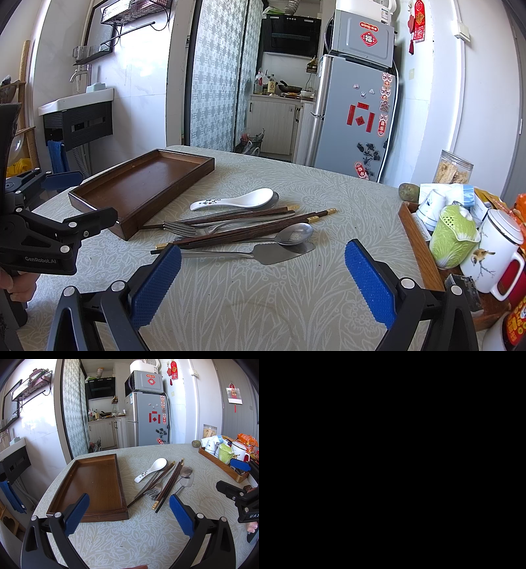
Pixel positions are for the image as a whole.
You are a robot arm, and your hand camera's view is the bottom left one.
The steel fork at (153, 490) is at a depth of 0.235m.
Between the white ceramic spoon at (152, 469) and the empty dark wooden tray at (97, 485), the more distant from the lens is the white ceramic spoon.
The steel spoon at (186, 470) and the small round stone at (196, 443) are 0.335m apart.
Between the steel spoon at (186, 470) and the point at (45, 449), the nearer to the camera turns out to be the steel spoon at (186, 470).
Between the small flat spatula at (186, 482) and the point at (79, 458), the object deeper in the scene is the point at (79, 458).
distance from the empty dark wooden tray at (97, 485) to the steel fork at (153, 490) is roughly 0.151m
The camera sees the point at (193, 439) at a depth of 0.875m.
